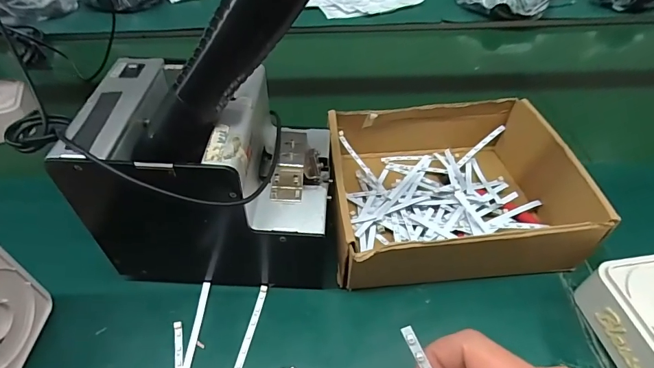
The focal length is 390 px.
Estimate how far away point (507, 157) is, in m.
0.343
